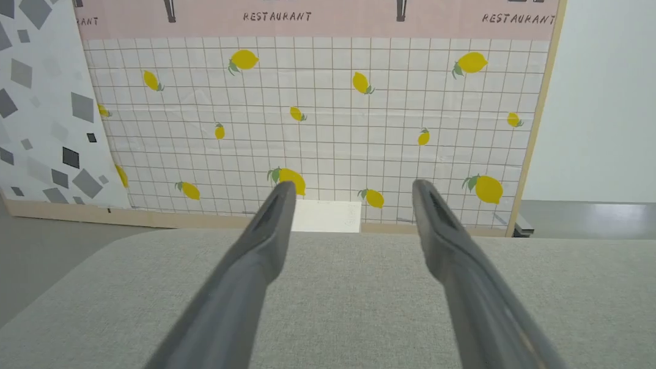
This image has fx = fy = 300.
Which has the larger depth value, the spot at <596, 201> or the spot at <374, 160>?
the spot at <596, 201>

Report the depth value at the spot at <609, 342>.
23.7 cm

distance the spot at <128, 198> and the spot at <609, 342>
125.0 cm

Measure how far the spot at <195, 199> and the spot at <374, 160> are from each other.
61.1 cm

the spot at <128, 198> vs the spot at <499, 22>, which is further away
the spot at <128, 198>

